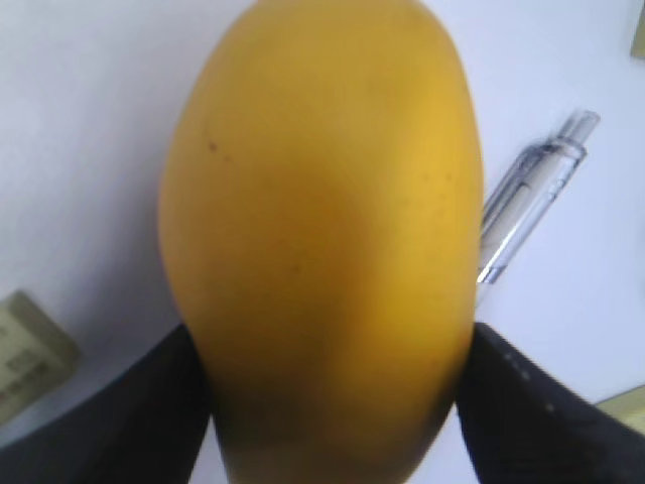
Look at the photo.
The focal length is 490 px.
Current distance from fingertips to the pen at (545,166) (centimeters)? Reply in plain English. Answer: My estimate: 8.0 cm.
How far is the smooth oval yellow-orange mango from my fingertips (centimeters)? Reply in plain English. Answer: The fingertips are 6.2 cm from the smooth oval yellow-orange mango.
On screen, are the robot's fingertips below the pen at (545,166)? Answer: Yes.
